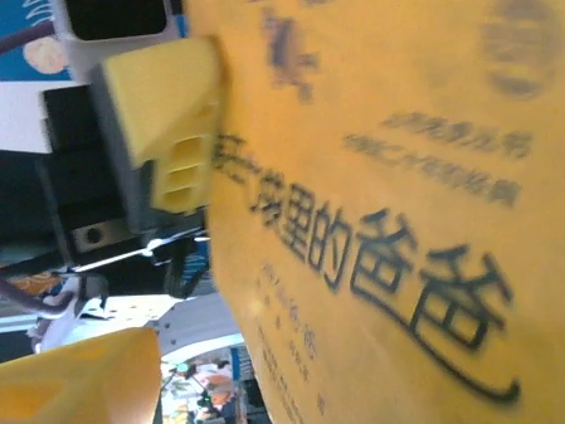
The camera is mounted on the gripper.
> State the lateral offset of the yellow cover at pixel (461, 305) with respect to the gripper tips. Report lengths in millimetres.
right 16
> wrist view, how much up or down to line the jaws with the yellow cover at pixel (461, 305)? Report lengths in millimetres.
up 31
> How much distance separates the camera from the yellow cover at pixel (461, 305)? Report lengths in millimetres.
60
